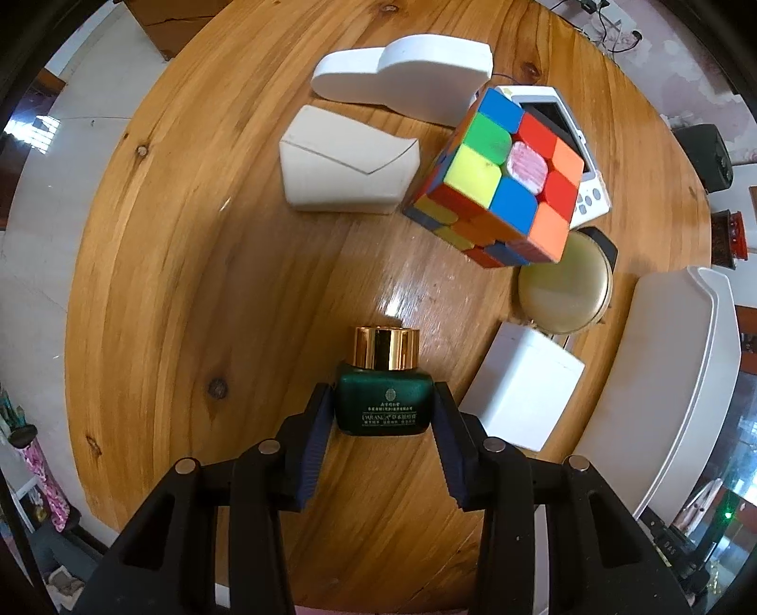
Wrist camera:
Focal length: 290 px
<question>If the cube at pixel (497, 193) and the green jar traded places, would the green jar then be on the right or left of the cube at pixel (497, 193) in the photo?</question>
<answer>Right.</answer>
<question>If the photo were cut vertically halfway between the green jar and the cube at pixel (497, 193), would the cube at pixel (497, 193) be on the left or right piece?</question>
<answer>Right.</answer>
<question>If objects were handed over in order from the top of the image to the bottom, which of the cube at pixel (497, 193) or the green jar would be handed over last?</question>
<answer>The green jar.</answer>
